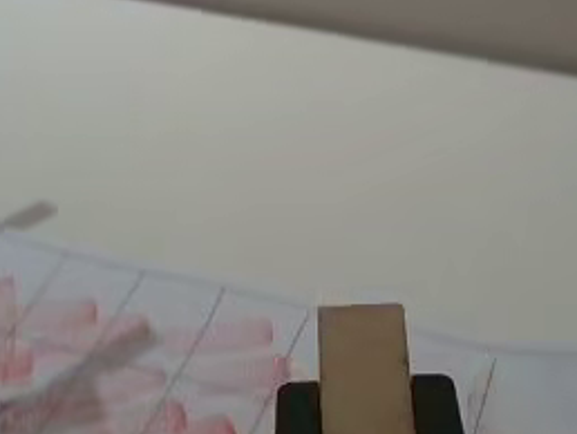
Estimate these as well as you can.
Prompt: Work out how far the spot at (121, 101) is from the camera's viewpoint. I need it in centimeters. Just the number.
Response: 37.7

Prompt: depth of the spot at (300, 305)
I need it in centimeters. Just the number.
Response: 29.5

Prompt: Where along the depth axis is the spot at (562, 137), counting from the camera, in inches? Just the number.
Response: 13.3

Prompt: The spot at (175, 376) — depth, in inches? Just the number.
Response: 11.1

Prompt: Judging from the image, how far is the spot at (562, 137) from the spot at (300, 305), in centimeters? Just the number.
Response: 12.7

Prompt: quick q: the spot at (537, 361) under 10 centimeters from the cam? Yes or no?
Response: no

